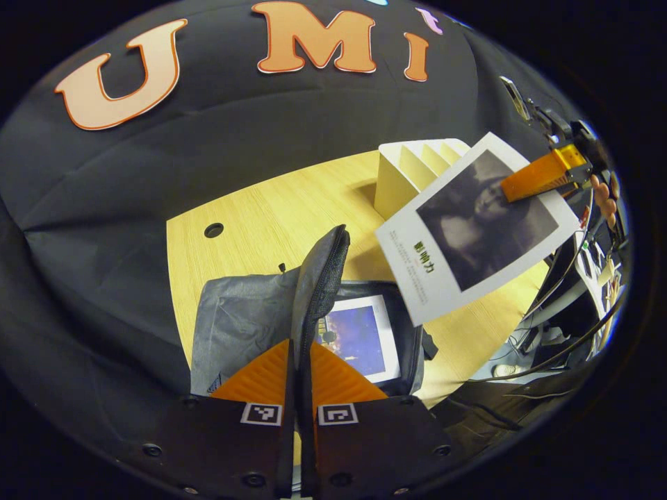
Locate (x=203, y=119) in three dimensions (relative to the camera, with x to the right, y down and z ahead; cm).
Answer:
(-29.4, -36.9, 38.3)

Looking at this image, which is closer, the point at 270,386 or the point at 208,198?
the point at 270,386

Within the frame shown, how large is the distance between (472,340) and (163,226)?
92.0 centimetres

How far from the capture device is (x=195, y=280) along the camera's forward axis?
0.433 meters

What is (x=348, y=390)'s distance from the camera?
0.267 ft

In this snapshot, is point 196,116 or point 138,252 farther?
point 138,252

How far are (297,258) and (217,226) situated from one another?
257 mm

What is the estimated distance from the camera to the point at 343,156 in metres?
0.778

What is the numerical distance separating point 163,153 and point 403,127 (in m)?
0.872

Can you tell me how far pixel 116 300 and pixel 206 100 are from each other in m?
0.756

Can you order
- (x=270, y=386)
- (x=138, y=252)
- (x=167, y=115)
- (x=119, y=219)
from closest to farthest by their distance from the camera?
(x=270, y=386) → (x=167, y=115) → (x=119, y=219) → (x=138, y=252)

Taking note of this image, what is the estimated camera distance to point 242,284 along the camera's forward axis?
389 mm

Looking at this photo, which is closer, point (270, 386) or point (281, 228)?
point (270, 386)

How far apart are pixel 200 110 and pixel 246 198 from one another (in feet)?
1.102

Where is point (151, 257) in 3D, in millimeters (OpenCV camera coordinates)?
(-610, 25, 565)

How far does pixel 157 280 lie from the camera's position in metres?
0.594

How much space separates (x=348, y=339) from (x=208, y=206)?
0.585 meters

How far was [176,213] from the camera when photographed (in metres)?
0.556

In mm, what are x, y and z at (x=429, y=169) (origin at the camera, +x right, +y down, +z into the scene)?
(228, -207, 451)

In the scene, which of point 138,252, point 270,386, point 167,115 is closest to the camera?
point 270,386

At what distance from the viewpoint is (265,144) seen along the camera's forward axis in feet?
1.818

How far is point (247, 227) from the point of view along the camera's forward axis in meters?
0.545

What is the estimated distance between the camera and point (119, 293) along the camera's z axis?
0.466 meters
